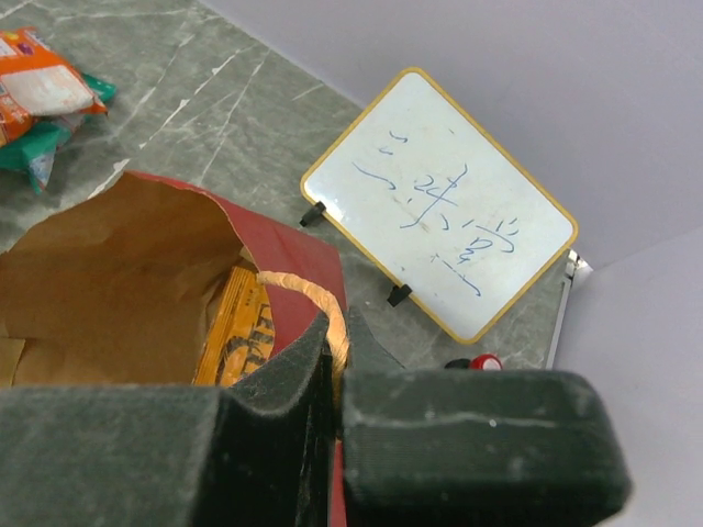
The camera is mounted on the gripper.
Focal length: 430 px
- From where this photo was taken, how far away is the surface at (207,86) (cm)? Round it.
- About 58 cm
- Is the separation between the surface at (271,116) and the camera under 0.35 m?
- No
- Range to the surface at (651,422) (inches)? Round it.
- About 18 in
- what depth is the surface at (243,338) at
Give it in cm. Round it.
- About 40 cm
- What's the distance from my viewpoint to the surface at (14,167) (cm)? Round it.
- About 44 cm
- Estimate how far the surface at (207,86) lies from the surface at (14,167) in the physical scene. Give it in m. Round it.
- About 0.25 m
